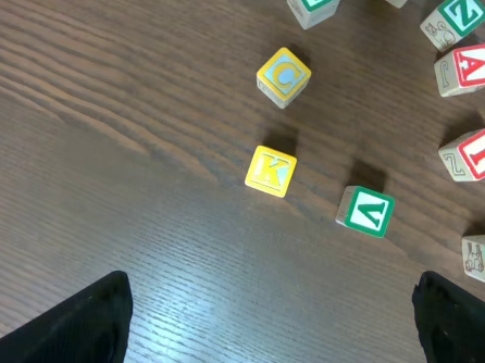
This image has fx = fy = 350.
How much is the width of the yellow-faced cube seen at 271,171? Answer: about 3.0 centimeters
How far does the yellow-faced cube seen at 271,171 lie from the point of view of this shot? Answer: about 25.1 centimeters
